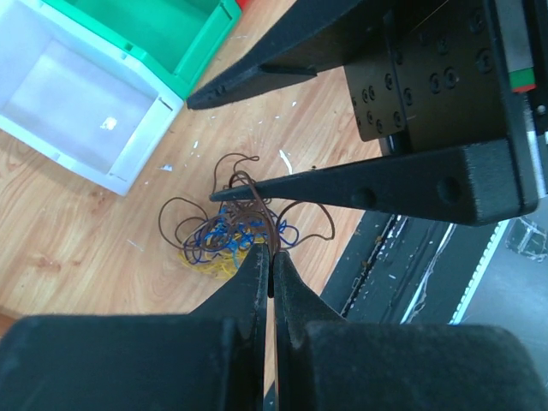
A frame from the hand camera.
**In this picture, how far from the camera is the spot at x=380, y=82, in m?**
0.149

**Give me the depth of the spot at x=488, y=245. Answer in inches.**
17.9

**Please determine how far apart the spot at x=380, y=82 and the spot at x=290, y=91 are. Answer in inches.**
12.1

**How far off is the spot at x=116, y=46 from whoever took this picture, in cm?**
34.5

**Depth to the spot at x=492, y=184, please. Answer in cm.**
9.2

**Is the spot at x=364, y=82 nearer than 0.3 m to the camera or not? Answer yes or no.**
Yes.

